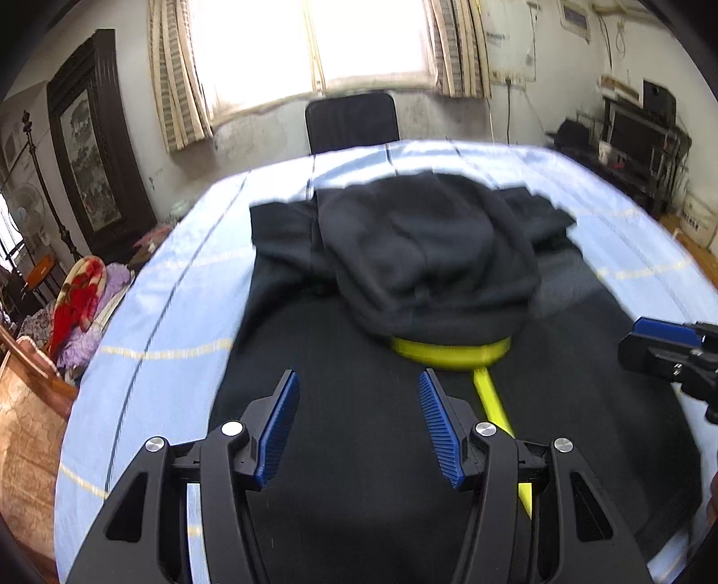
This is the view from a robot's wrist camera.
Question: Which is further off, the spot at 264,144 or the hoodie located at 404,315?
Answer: The spot at 264,144.

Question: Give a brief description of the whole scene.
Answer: A dark garment with yellow trim is spread out on a table or bed covered in a light blue cloth, with black and blue gripper fingers in the foreground. Behind it are a black chair back and a bright window. The room around it has worn pale walls, a dark framed picture on the left and cluttered furniture on the right.

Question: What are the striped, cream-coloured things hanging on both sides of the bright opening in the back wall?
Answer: Curtains

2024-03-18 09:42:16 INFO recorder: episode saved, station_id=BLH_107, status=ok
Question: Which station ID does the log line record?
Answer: The station ID is BLH_107.

